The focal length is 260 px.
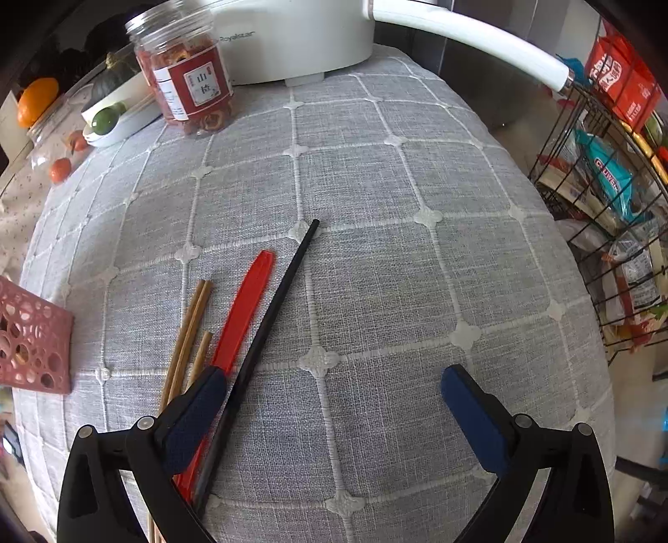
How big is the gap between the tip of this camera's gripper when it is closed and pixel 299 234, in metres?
0.071

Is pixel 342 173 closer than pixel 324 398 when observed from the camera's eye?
No

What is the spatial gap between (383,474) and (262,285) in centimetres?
10.8

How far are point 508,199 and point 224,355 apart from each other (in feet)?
0.658

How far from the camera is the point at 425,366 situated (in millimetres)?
111

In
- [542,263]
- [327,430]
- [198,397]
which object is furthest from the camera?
[542,263]

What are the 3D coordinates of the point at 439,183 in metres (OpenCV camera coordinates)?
(0.067, -0.071, 0.146)

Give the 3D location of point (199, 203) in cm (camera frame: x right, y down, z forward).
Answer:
(-9.1, -6.0, 14.6)

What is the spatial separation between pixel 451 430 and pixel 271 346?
94mm

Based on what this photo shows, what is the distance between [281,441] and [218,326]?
2.50 inches

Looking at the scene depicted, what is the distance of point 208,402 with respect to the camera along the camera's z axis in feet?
0.283

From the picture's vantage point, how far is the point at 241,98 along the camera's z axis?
191mm

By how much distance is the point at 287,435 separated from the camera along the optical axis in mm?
101

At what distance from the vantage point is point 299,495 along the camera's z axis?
9.0 centimetres

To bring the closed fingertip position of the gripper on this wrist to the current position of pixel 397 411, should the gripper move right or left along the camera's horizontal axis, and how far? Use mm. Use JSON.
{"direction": "right", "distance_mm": 26}

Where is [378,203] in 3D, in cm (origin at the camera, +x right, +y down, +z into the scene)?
(2.5, -5.2, 14.1)

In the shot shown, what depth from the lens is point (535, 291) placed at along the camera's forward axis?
0.120 meters

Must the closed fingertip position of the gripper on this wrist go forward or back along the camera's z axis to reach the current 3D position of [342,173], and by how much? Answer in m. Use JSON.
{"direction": "forward", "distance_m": 0.021}

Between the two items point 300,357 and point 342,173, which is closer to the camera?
point 300,357

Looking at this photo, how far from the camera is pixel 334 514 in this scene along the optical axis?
0.282 ft

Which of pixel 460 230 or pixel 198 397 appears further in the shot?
pixel 460 230

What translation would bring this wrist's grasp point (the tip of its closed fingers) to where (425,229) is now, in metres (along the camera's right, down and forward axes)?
(0.049, -0.072, 0.006)

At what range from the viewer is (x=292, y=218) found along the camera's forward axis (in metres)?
0.139

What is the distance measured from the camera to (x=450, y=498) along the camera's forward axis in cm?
8.5

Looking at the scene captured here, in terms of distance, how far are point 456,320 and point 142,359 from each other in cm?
17.1

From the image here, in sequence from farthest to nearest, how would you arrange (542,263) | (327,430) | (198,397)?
(542,263), (327,430), (198,397)

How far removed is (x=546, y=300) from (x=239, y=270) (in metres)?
0.179
